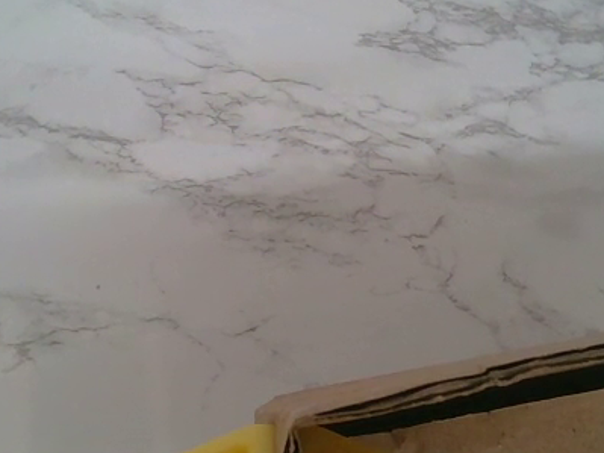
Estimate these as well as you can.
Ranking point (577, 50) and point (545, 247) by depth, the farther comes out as point (577, 50).
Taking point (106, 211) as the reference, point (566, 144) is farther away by 2.8 inches.
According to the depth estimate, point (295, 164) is 13.5 inches from the camera.
